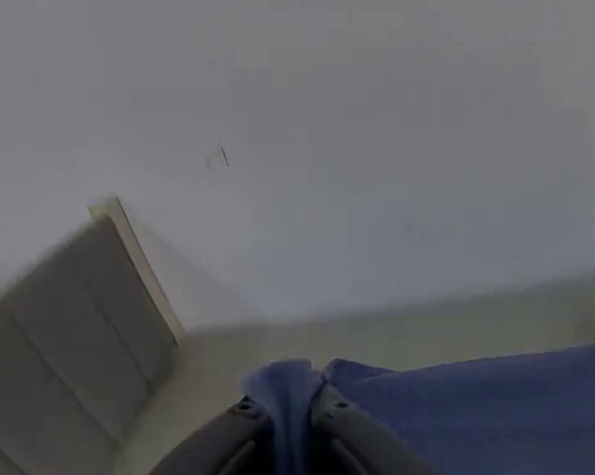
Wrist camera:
Operator: Need depth of the point at (558, 28) from the camera.
Robot: 15.9 inches
Operator: Please determine how far apart the point at (84, 358) and the point at (369, 7) are.
Robot: 30.2 inches
Operator: dist the point at (76, 468) to the point at (430, 119)?
Robot: 33.4 inches
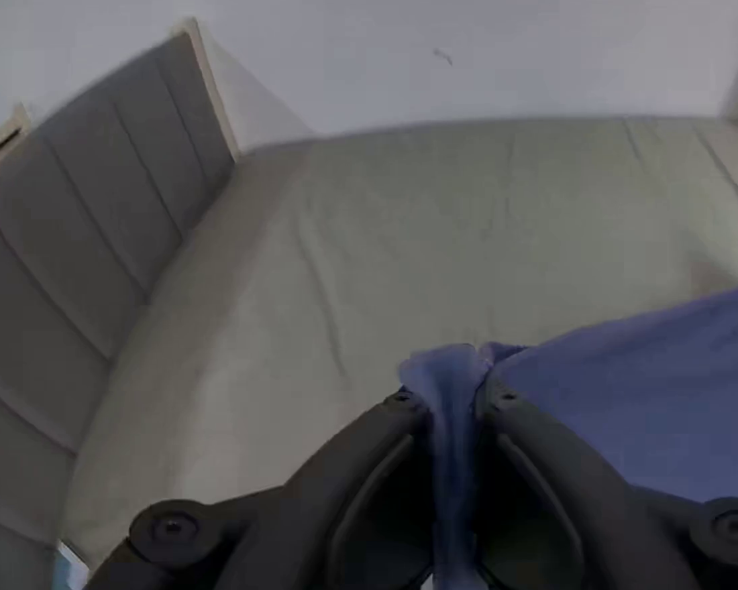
Operator: Need depth of the point at (320, 128) from the camera.
Robot: 35.8 inches
Operator: Please determine how far apart the point at (627, 14) and the point at (148, 313) are.
Robot: 46.6 inches
Operator: dist the point at (306, 49) to the point at (666, 53)?
Robot: 35.1 inches
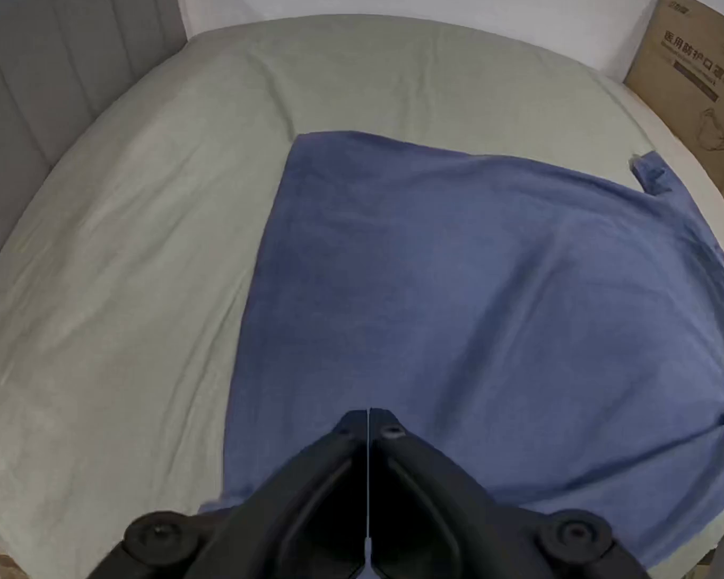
Operator: Need depth of the point at (325, 134) from the camera.
Robot: 10.9 inches
Operator: Please determine how far apart the point at (324, 284) and the point at (305, 440) are.
Robot: 3.8 inches
Operator: dist the point at (181, 54) to the point at (555, 336)?
Robot: 35.6 inches
